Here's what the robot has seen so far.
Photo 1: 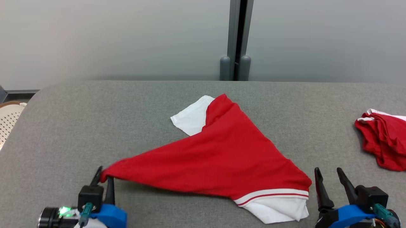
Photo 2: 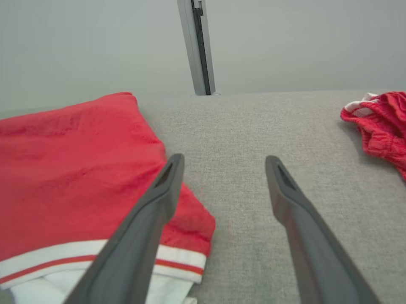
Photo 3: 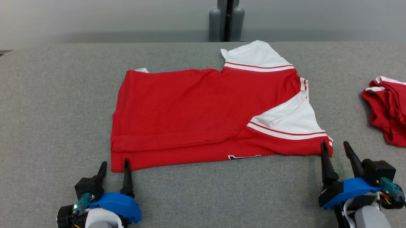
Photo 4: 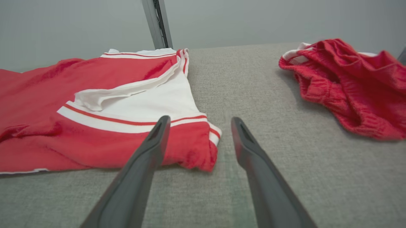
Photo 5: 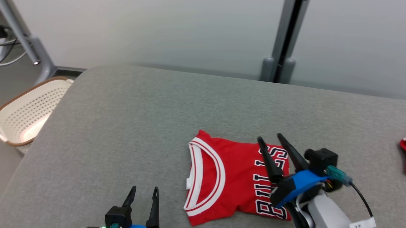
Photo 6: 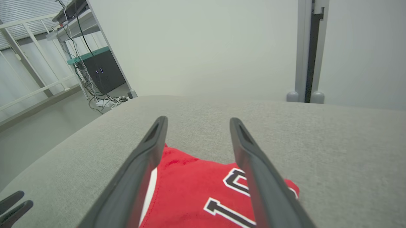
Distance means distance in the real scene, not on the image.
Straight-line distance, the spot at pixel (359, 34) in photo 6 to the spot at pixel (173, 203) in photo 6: 61.3 cm.
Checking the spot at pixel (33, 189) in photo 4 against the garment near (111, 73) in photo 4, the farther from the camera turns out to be the garment near (111, 73) in photo 4.
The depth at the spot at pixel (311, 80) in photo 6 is 55.6 cm.
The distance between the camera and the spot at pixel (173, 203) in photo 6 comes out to 16.7 cm.
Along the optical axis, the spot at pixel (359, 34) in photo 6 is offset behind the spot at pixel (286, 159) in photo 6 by 20.4 cm.
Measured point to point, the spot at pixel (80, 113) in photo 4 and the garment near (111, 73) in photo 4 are 10.4 cm apart.
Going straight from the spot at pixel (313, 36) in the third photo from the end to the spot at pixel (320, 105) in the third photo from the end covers 57.0 cm.
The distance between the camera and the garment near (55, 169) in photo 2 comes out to 20.8 cm.
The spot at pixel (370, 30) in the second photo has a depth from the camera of 49.5 cm.
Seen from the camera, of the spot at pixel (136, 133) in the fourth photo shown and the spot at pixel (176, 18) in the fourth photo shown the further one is the spot at pixel (176, 18) in the fourth photo shown.
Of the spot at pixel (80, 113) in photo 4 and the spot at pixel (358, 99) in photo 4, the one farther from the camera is the spot at pixel (80, 113) in photo 4.
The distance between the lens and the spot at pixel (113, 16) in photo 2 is 60.3 cm.
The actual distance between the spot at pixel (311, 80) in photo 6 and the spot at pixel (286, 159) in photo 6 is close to 46.6 cm.
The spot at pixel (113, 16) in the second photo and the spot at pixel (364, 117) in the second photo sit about 67.8 cm from each other.
